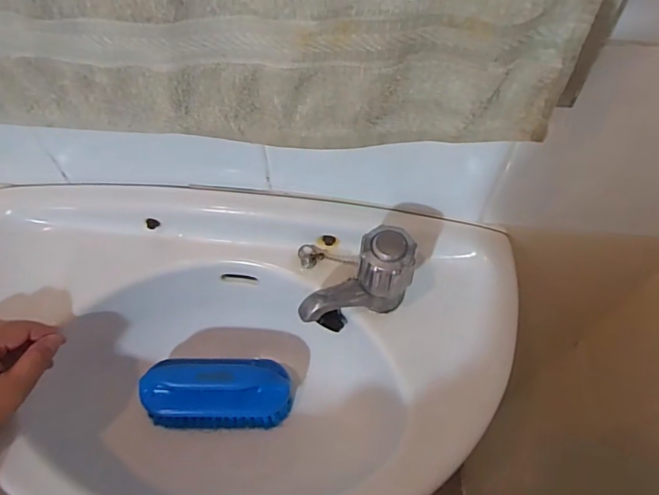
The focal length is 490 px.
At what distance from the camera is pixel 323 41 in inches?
10.57

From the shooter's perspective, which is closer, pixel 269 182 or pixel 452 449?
pixel 452 449

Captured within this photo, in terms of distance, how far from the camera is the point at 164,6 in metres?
0.259

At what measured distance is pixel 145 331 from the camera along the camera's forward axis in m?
0.526

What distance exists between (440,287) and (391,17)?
0.263 m

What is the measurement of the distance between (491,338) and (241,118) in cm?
27.2

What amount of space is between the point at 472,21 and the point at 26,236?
0.432m

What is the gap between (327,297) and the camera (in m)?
0.417

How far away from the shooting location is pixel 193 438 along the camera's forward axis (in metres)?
0.508

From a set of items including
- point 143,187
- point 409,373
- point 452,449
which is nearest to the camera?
point 452,449

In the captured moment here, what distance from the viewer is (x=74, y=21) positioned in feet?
0.923

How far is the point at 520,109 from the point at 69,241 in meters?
0.406

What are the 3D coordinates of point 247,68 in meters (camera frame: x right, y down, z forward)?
(-0.049, -0.107, 0.295)

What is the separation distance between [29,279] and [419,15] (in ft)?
1.368

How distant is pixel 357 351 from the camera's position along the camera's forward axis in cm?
51.3

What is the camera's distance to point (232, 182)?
1.530 feet

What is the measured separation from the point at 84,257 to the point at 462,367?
0.359 meters

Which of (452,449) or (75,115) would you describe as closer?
(75,115)

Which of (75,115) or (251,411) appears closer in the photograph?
(75,115)

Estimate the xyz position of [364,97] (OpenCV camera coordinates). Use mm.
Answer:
(21, -89, 292)

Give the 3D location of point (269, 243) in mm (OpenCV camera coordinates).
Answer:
(-58, -4, 482)

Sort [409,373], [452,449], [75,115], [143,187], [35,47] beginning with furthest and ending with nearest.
[143,187] → [409,373] → [452,449] → [75,115] → [35,47]

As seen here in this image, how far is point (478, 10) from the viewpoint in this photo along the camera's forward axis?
246 mm
